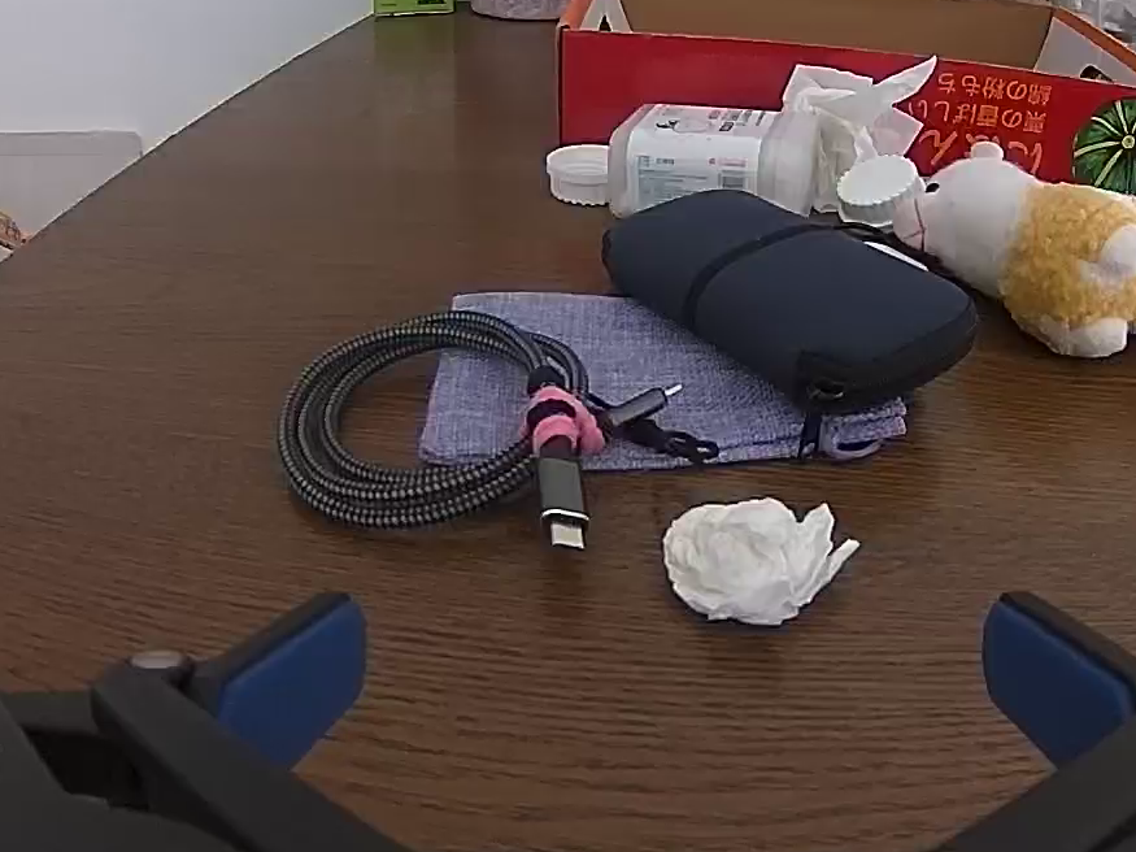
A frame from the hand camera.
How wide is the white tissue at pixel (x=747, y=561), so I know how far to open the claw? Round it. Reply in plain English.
roughly 4 cm
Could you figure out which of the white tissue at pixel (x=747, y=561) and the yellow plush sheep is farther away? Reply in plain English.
The yellow plush sheep is more distant.
